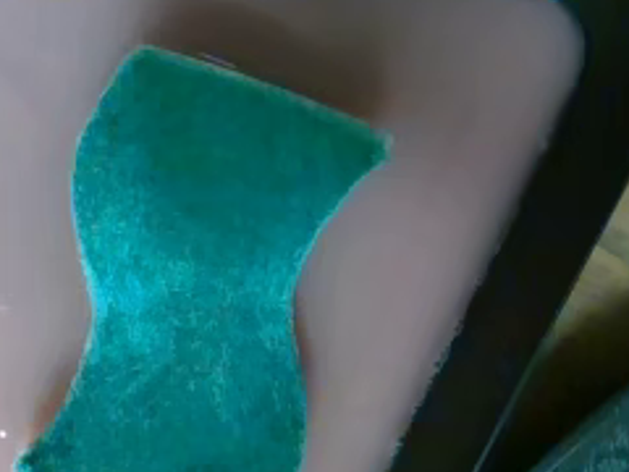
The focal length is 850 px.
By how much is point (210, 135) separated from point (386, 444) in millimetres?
102

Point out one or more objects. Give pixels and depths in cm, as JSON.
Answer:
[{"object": "sponge", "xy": [200, 308], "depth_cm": 20.4}]

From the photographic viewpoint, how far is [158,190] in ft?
0.656

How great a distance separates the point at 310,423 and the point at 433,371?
3.7 cm

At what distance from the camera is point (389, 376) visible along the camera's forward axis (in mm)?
239

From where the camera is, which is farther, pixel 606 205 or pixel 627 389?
pixel 627 389

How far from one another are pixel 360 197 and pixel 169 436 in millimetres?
80

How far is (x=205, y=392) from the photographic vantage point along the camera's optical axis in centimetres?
20.7

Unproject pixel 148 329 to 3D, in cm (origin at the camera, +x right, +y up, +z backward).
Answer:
(-4.1, -2.3, -20.5)

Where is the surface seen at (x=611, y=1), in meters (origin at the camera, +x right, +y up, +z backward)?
(0.067, 0.054, -0.217)

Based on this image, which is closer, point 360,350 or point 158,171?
point 158,171

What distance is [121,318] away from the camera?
0.205 metres

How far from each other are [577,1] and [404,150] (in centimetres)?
5.4

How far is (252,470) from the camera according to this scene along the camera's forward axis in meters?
0.211

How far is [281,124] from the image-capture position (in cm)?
20.1

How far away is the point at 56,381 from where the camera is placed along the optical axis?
22.9 cm

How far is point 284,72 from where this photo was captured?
228 millimetres
